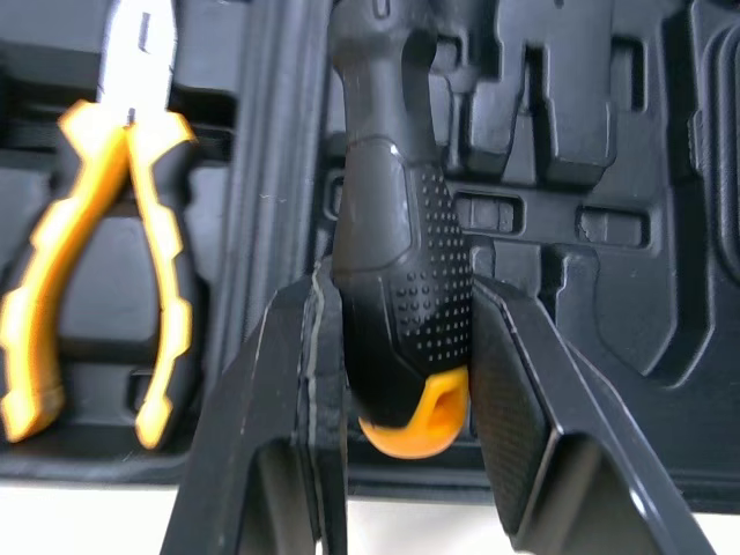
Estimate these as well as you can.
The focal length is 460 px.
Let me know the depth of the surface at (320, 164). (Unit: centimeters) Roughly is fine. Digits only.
15

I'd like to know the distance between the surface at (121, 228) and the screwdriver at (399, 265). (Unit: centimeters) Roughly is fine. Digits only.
11

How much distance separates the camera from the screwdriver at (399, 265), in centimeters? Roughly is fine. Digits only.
8

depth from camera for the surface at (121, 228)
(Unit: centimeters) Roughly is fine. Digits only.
14

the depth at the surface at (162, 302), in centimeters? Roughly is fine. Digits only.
14

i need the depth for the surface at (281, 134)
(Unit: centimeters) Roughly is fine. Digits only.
15

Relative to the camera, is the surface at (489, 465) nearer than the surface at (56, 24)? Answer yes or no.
Yes

